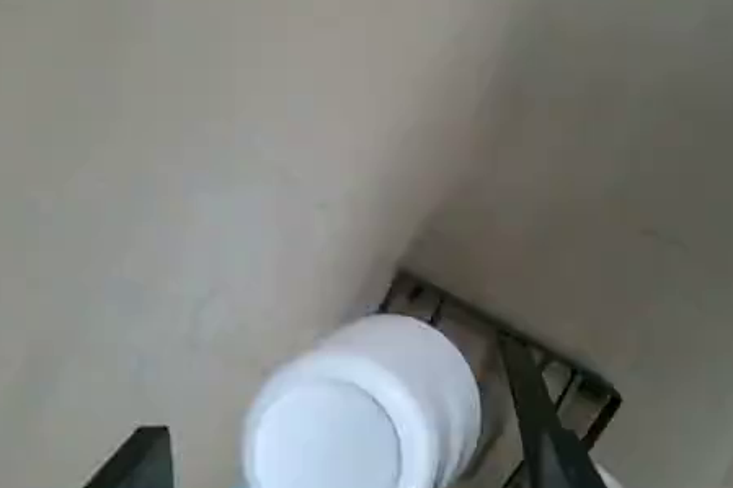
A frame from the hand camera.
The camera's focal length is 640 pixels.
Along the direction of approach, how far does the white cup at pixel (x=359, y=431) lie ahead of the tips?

0.9 in

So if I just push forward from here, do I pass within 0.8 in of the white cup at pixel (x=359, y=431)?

yes

